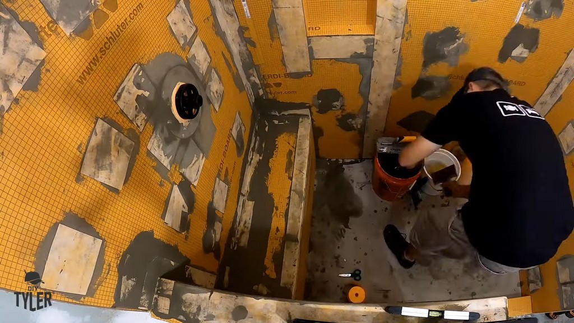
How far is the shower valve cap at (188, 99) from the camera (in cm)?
104.0
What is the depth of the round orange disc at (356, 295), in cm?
175.4
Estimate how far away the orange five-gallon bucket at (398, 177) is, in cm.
180.8
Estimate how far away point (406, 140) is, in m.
1.800
